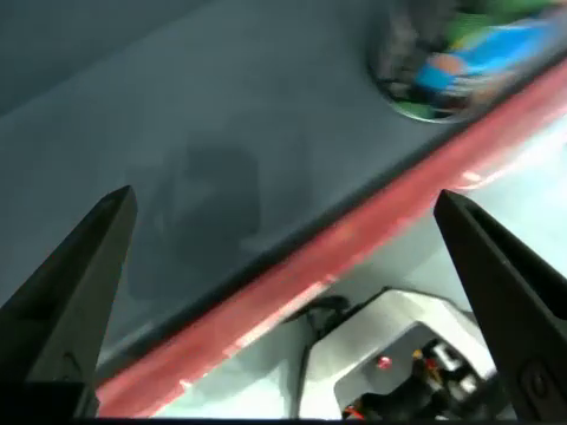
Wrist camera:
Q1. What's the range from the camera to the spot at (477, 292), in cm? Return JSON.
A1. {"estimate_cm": 10.7}

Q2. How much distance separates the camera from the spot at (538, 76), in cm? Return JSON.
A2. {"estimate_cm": 22.6}

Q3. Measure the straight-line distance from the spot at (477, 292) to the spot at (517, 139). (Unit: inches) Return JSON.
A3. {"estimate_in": 6.5}

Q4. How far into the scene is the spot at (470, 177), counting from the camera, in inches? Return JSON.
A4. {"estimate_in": 8.8}

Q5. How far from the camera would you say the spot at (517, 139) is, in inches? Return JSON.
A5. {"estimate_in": 9.2}

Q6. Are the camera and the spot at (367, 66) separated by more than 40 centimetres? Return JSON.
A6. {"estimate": false}

